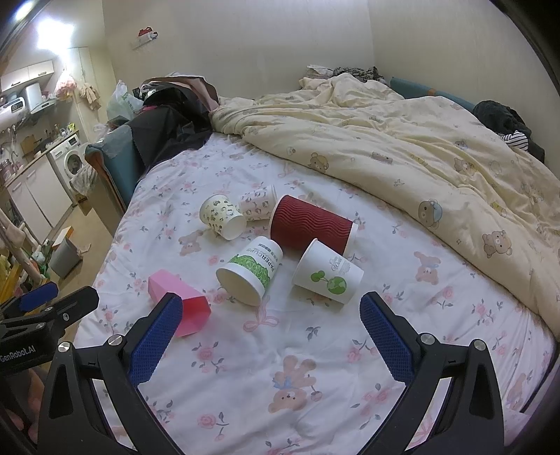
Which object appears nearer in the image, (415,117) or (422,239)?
(422,239)

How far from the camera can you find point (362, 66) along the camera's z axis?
1.155 m

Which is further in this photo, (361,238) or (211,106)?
(211,106)

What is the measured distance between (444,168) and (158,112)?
40.90 inches

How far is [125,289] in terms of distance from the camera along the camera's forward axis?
31.8 centimetres

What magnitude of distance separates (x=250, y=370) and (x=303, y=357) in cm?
6.6

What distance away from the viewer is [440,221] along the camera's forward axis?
0.293 metres

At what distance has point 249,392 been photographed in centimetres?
19.9

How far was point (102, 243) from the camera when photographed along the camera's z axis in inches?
47.59

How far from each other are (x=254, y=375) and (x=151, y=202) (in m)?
0.484

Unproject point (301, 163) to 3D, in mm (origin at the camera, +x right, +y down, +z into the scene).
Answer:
(79, -181, 545)

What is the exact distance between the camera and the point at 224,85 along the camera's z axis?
1247 mm

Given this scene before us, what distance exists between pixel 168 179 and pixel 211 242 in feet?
1.057

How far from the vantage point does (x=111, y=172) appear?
1.538 feet

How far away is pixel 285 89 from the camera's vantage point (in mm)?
1292

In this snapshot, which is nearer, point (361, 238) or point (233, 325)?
point (233, 325)

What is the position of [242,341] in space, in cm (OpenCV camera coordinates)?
(-3.8, 14.1, 25.4)

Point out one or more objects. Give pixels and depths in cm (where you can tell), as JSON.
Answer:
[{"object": "pink faceted cup", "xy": [195, 315], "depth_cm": 25.9}, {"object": "yellowish patterned cup", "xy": [222, 217], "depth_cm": 36.6}, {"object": "dark red ribbed cup", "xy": [312, 224], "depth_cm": 31.8}, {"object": "green band", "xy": [252, 267]}, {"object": "pink patterned cup", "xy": [257, 203], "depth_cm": 39.3}]
